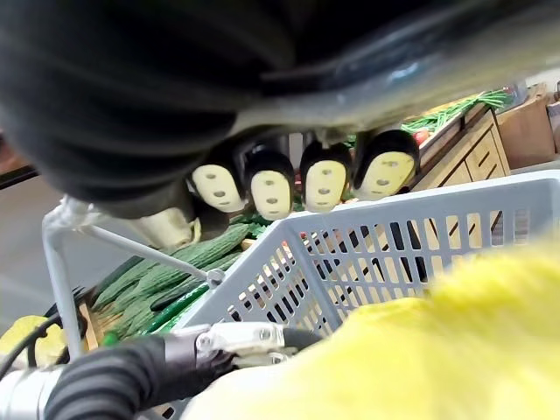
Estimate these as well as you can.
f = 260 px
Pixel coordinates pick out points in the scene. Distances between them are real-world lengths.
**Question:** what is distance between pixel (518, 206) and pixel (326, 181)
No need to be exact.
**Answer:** 222mm

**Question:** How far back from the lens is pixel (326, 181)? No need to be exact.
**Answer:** 89mm

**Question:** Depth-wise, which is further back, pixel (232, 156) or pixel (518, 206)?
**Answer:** pixel (518, 206)

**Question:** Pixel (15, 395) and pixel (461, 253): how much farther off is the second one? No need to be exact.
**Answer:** 85mm

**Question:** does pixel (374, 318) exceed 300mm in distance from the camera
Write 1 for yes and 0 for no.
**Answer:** 0

